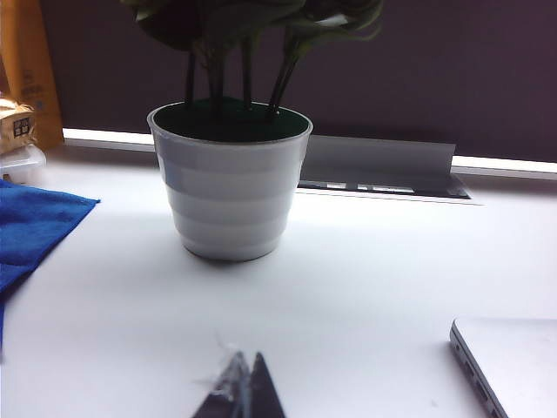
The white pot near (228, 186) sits 35 cm from the camera.
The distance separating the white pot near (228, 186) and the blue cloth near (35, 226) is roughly 23 cm.
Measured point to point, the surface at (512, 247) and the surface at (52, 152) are 67 cm apart.
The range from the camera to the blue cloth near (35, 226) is 43 cm.
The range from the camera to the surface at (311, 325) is 33 cm.
